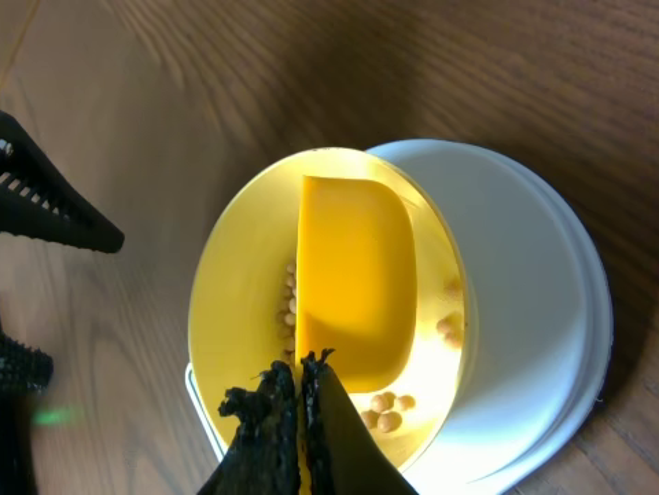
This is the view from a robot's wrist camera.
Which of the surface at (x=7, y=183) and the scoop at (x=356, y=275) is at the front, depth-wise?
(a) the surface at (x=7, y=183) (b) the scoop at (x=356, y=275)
b
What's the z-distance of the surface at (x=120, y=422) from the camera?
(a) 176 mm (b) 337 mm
b
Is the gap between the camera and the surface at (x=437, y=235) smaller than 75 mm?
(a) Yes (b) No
b
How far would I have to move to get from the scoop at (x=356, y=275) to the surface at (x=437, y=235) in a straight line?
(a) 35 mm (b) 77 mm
a
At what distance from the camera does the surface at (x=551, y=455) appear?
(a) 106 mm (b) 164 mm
b
